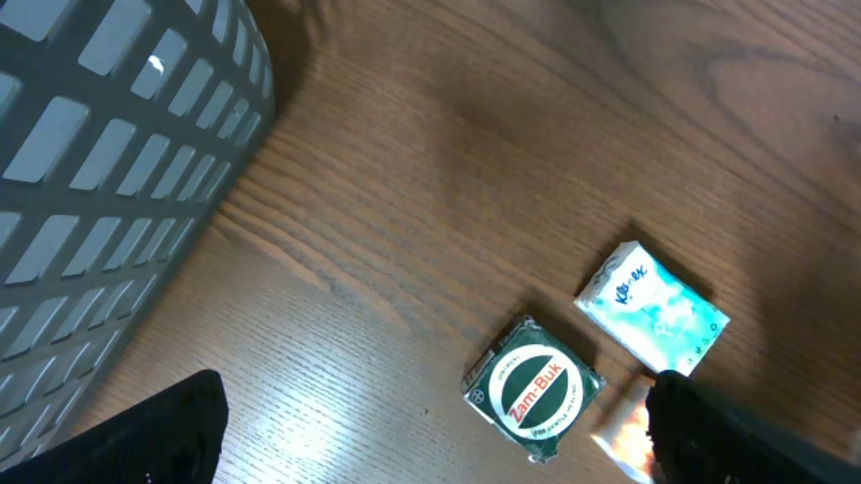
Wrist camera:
> what sideways move puts the gripper in line with the green Zam-Buk tin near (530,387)?
Estimate: 2.3 inches to the right.
> From the fingertips, how far forward (along the gripper axis) is the green Zam-Buk tin?
4.9 inches.
